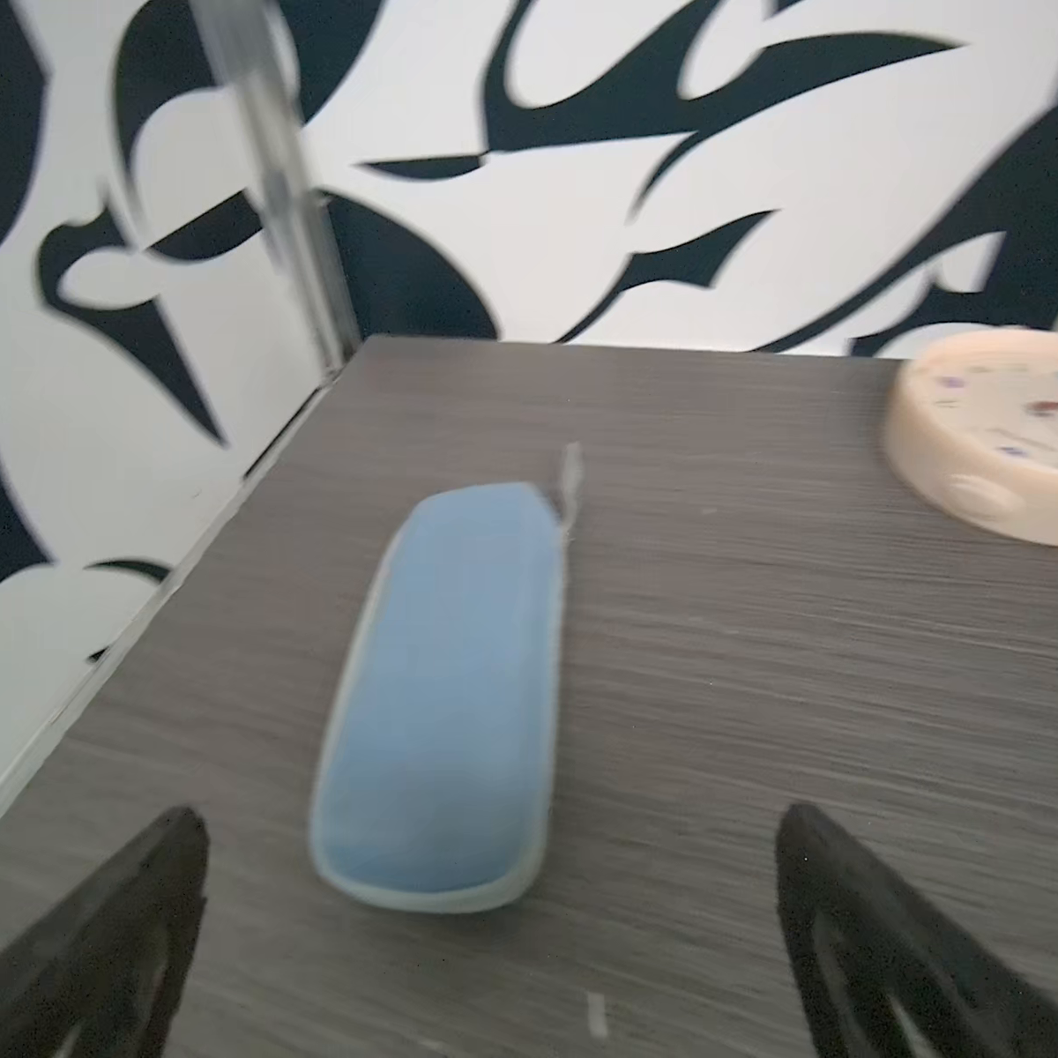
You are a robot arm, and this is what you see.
### How long is the blue oblong fabric pouch please?
Options: 16.8 cm | 37.8 cm | 25.1 cm
16.8 cm

### Is the width of the blue oblong fabric pouch above 10 cm?
Options: No | Yes
No

### distance from camera to the blue oblong fabric pouch?
Options: 15.2 cm | 10.3 cm | 22.3 cm
22.3 cm

